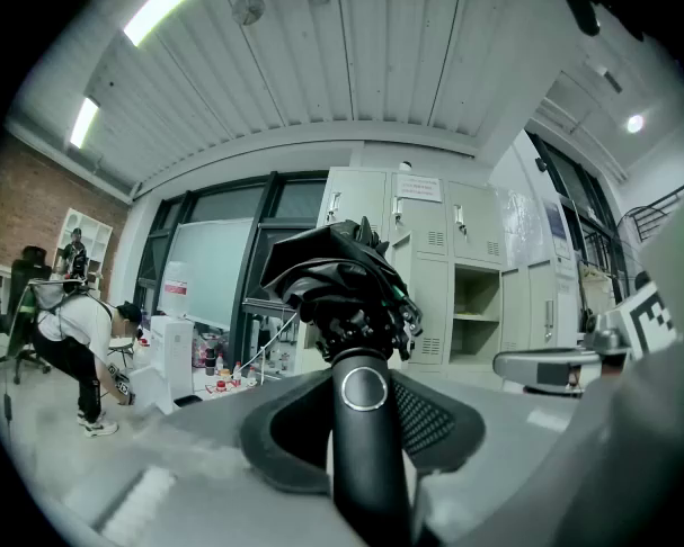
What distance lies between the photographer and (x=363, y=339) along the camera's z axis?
0.318ft

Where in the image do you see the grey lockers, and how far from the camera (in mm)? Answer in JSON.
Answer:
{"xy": [441, 272], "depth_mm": 610}

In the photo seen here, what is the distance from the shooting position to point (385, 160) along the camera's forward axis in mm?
1314

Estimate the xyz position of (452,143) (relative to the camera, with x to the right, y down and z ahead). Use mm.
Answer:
(994, -1220, 1175)

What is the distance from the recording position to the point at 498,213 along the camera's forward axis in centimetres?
62.1

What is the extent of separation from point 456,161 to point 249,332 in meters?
2.580

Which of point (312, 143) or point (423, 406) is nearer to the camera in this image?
point (423, 406)

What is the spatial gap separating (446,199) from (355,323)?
32.92 inches

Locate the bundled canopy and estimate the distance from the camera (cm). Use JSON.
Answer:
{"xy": [343, 278], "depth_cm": 10.2}

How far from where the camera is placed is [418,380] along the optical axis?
8.0cm

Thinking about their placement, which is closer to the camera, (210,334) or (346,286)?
(346,286)

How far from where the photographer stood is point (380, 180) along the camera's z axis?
74.7 cm

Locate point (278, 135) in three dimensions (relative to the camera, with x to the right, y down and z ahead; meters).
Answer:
(-0.679, -1.459, 1.480)

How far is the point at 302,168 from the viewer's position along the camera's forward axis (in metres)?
1.719

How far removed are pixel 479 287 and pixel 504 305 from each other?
0.227m

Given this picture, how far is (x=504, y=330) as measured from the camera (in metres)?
0.534

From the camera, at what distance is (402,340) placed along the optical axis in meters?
0.097

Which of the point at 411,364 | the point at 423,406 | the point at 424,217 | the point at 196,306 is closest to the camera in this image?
the point at 423,406

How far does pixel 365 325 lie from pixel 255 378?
143.7 cm
